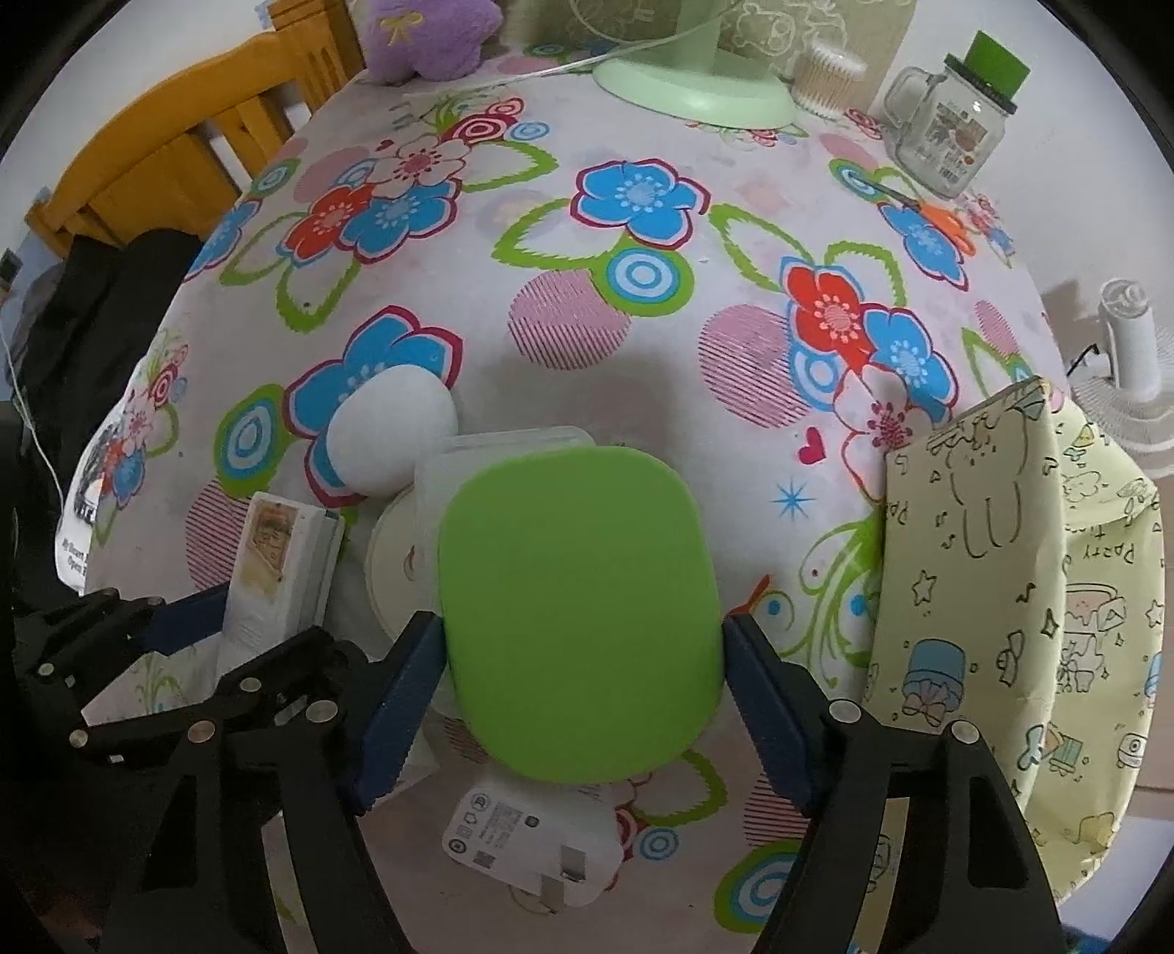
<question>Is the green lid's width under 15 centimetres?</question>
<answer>Yep.</answer>
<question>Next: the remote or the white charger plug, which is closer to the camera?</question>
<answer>The white charger plug.</answer>
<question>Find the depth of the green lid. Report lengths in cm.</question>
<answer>11.1 centimetres.</answer>
